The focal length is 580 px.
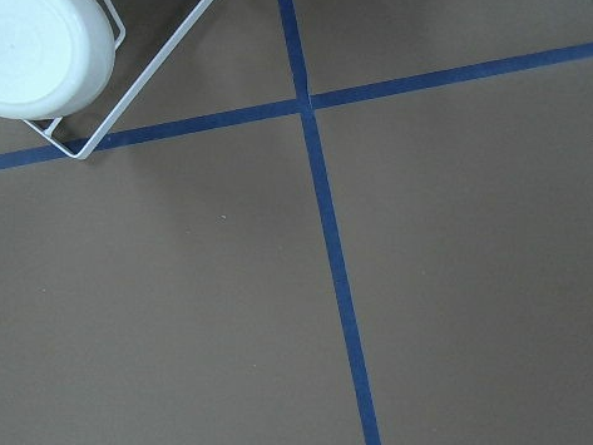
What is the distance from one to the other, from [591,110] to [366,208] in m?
0.165

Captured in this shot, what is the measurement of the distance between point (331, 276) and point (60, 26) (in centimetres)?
23.4

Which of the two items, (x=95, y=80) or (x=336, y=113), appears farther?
(x=336, y=113)

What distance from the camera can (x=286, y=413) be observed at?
393mm

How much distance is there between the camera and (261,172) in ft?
1.280

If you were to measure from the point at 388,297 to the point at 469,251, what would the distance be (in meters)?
0.063

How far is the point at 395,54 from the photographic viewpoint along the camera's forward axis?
0.391 meters

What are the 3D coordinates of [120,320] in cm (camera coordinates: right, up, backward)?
(-11.7, -6.5, -38.8)

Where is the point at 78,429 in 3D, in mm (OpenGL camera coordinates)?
(-145, -137, -388)

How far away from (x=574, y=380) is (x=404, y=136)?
0.651ft

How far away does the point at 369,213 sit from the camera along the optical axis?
0.392 m

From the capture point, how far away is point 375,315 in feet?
1.291

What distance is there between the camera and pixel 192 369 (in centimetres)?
39.0

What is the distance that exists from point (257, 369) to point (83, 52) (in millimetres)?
240

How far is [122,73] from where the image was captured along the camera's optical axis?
38.5cm

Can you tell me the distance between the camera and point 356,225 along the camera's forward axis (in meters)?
0.392

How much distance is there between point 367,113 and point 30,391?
29.2cm

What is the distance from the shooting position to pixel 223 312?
0.391 m

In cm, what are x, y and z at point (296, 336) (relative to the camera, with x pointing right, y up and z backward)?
(0.0, -7.6, -39.2)

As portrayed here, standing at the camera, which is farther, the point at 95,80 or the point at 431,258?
the point at 431,258
